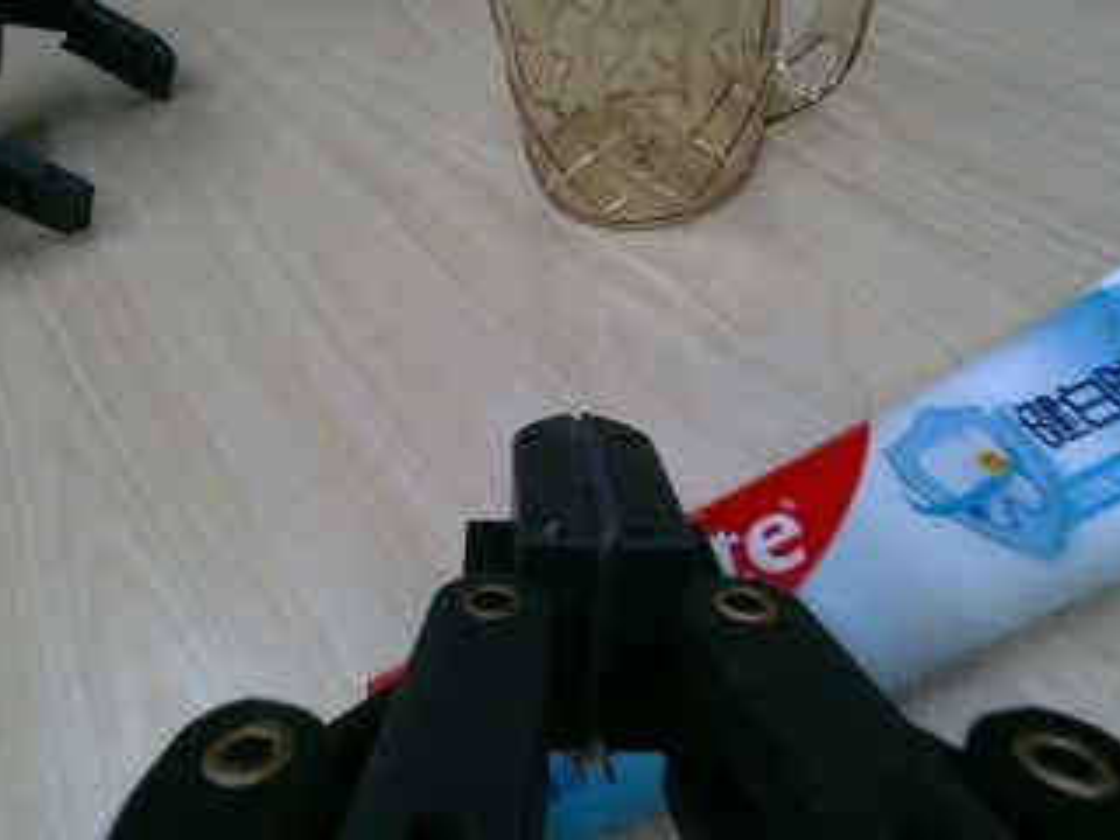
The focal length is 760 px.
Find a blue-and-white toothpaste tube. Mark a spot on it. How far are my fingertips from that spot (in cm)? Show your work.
Where the fingertips would meet: pixel (559, 464), depth ≈ 11.2 cm
Blue-and-white toothpaste tube: pixel (1034, 481), depth ≈ 13.4 cm
Ahead = object depth − fingertip depth = 13.4 − 11.2 = 2.2 cm
Right of the fingertips ≈ 8.6 cm
Down from the fingertips ≈ 0.4 cm
Total distance = √(ahead² + right² + down²) = √(2.2² + 8.6² + 0.4²) = 8.9 cm
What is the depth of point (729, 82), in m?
0.187
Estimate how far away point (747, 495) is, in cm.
13.8
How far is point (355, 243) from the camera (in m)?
0.241
